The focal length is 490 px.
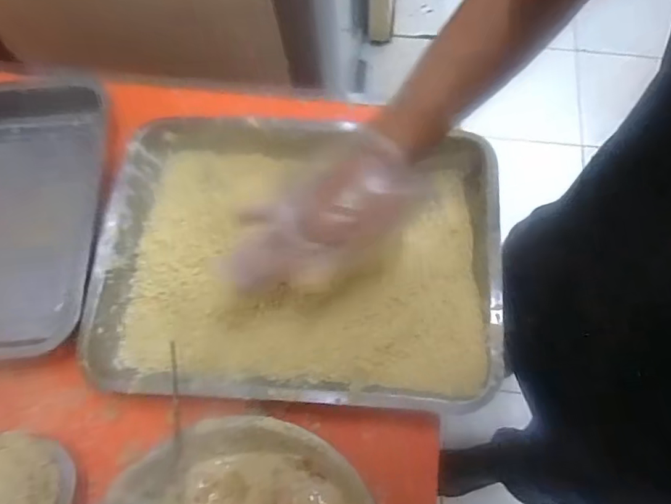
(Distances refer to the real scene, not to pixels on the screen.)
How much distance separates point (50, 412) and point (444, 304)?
1.283ft

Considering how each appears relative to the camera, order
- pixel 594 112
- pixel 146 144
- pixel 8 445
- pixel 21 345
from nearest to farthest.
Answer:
pixel 8 445, pixel 21 345, pixel 146 144, pixel 594 112

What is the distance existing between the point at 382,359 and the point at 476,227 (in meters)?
0.17

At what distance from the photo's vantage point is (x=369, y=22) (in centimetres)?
176.0

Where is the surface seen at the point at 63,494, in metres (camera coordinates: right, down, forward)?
(-0.225, 0.202, 0.429)

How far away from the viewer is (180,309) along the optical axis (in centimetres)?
49.7

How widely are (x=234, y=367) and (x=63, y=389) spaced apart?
17.4 centimetres

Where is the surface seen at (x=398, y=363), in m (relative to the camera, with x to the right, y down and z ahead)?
(0.059, 0.103, 0.451)

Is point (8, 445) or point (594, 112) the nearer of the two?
point (8, 445)

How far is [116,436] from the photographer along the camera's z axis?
484mm

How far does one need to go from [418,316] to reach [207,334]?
0.671ft

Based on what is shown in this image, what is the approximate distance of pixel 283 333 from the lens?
18.70 inches

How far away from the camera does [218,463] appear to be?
43.7cm

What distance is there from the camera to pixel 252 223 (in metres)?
0.53

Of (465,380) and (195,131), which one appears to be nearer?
(465,380)

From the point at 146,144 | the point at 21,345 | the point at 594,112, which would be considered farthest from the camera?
the point at 594,112

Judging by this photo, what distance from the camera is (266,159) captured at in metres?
0.56

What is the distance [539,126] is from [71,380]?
5.209ft

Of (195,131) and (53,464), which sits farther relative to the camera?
(195,131)

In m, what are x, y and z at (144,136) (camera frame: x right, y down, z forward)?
(-0.205, -0.125, 0.548)

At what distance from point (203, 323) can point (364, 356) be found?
16.2cm

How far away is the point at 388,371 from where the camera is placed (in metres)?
0.45

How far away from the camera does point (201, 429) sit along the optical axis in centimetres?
40.7
